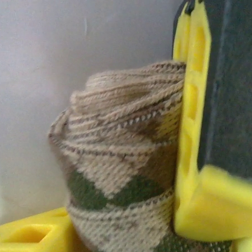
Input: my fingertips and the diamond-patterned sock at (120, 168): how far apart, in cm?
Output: About 4.5 cm
